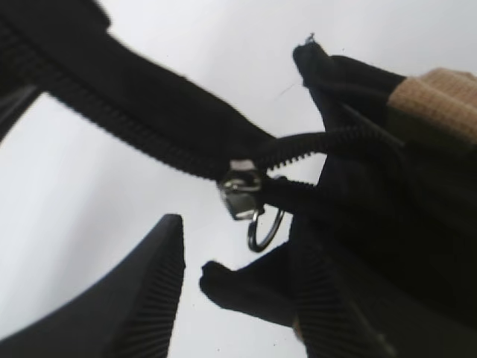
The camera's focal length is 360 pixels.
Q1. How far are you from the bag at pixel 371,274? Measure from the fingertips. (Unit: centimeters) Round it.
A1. 5 centimeters.

